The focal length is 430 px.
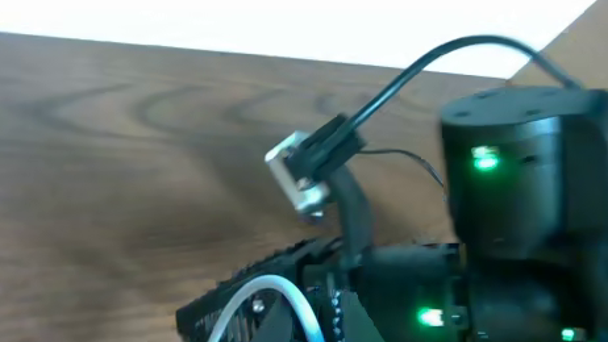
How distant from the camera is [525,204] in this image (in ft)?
0.524

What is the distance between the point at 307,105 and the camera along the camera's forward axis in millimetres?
587

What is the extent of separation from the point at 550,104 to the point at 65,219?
0.370 m

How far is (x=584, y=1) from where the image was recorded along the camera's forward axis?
2.540 feet

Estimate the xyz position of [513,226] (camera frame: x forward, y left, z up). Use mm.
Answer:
(165, -82, -22)

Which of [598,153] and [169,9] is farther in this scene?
[169,9]

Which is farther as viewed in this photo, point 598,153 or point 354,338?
point 598,153

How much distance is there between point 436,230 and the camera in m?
0.566

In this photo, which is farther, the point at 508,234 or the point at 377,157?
the point at 377,157

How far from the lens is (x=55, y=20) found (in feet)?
1.481

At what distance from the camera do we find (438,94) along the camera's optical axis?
76.5 cm

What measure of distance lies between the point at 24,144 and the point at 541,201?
1.351ft

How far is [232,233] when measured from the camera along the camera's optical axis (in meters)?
0.433

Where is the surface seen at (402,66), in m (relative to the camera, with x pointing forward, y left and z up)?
(0.753, -0.175, 0.186)

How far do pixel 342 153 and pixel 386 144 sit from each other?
1.329ft

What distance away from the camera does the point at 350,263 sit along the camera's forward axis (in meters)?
0.215

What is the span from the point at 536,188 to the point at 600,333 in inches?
2.35
